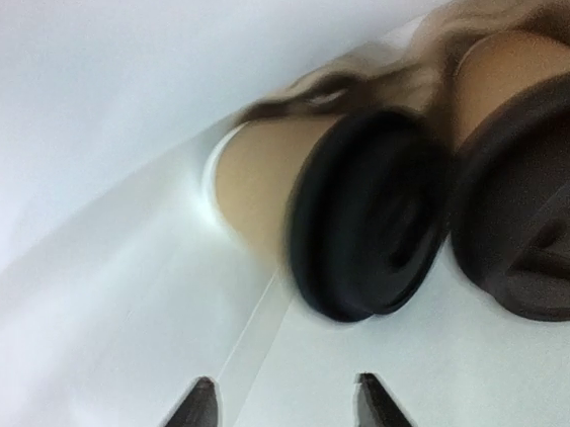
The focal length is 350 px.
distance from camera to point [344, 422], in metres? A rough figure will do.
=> Roughly 0.22 metres
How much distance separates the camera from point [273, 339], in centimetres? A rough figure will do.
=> Roughly 24 centimetres
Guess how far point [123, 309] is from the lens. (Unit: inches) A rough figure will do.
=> Roughly 10 inches
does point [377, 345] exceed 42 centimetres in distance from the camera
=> No
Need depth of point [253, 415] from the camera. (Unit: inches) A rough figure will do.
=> Roughly 9 inches
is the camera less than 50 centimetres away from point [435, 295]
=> Yes
